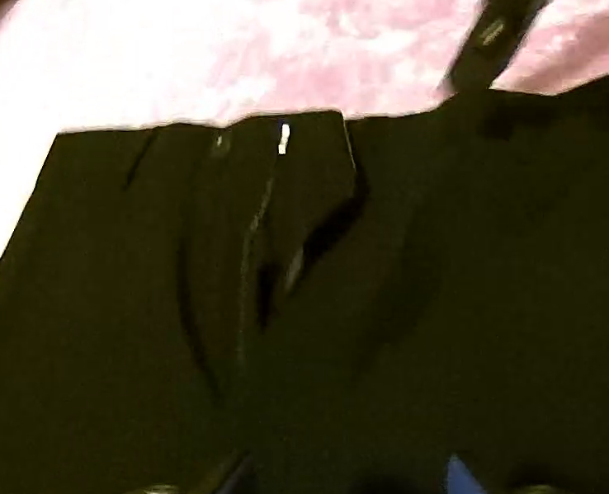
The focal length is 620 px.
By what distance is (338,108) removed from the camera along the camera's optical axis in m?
0.359

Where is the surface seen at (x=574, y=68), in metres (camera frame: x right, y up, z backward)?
(0.150, 0.106, -0.314)

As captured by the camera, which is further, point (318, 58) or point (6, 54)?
point (6, 54)

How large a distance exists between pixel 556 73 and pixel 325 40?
161mm

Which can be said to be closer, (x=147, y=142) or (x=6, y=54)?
(x=147, y=142)

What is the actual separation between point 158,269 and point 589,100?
225 mm

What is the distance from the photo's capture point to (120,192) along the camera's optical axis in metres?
0.346

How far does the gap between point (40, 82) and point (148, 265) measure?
33.2 centimetres

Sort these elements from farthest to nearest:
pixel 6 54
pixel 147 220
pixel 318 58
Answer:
pixel 6 54 > pixel 318 58 > pixel 147 220

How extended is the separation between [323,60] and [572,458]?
0.299 m

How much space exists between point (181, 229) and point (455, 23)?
21.9cm

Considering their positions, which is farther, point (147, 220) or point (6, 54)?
point (6, 54)

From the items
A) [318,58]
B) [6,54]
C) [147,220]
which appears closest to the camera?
[147,220]

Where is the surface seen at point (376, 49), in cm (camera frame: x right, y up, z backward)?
(4.5, 13.0, -38.3)

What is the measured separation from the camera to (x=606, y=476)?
168mm

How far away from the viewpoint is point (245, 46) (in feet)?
1.430

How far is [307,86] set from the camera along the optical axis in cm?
38.3

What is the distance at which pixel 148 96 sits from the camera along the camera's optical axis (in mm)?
442

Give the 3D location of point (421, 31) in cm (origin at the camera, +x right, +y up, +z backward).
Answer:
(7.3, 14.2, -37.8)

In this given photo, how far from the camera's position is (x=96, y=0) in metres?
0.593

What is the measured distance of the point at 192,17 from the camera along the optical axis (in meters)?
0.492

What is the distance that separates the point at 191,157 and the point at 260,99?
73 millimetres

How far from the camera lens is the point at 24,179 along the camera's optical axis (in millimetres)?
441
